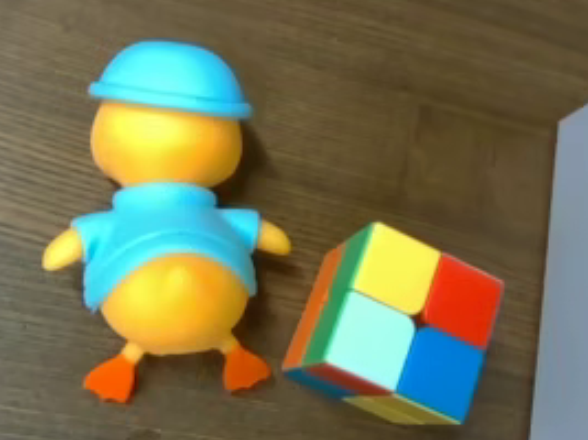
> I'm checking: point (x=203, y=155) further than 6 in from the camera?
Yes.
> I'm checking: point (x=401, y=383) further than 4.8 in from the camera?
Yes.
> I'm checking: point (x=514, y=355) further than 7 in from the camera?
Yes.
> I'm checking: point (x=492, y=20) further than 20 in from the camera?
No.
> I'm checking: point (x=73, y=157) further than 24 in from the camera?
No.
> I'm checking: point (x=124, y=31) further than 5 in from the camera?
Yes.
